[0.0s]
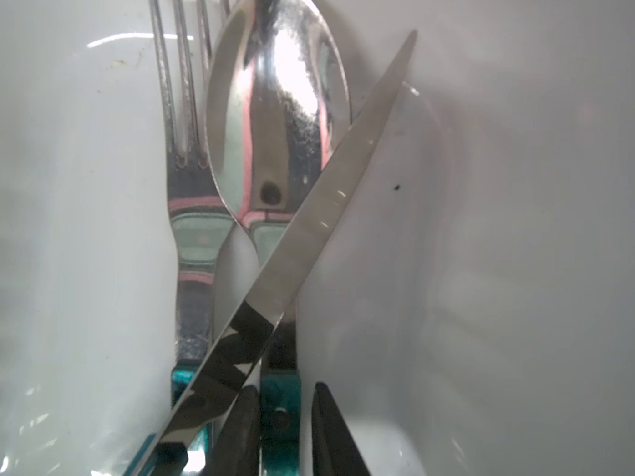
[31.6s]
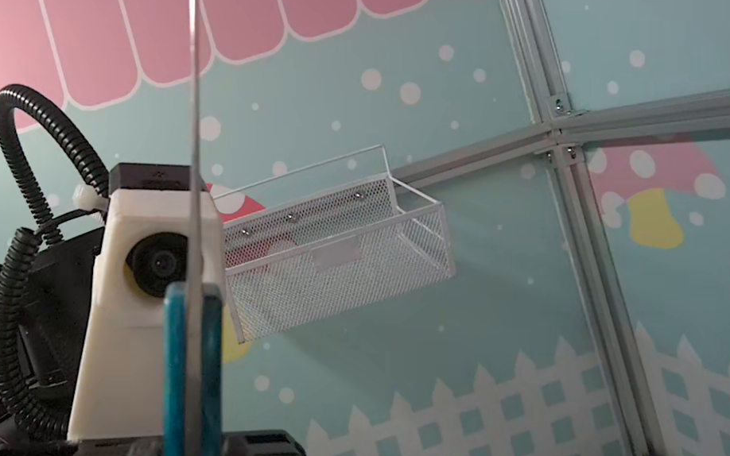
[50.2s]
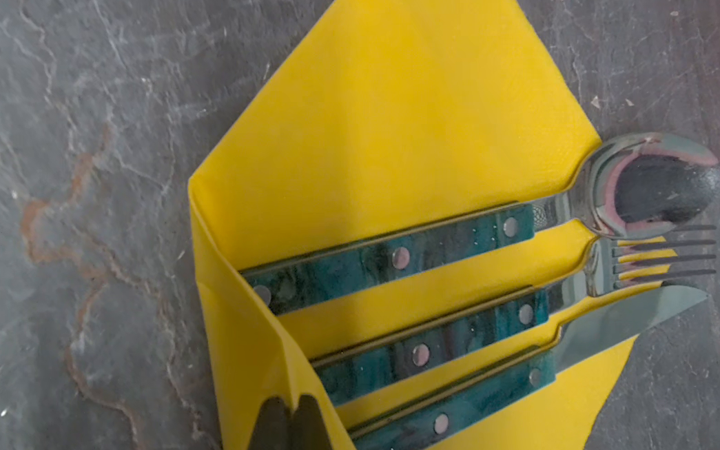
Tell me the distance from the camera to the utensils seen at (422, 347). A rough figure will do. ~0.15 m
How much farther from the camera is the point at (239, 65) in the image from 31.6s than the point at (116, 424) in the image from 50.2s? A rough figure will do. 0.58 m
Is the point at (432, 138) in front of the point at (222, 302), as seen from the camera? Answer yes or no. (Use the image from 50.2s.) no
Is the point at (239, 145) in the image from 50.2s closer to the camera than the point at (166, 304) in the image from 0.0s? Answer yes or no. no
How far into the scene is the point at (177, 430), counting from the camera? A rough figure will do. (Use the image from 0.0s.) ~0.08 m
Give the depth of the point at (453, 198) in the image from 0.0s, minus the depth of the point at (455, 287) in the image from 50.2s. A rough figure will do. -0.07 m
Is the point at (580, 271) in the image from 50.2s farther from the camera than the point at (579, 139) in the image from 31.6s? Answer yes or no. no
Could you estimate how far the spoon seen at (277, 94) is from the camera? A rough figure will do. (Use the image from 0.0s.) ~0.08 m
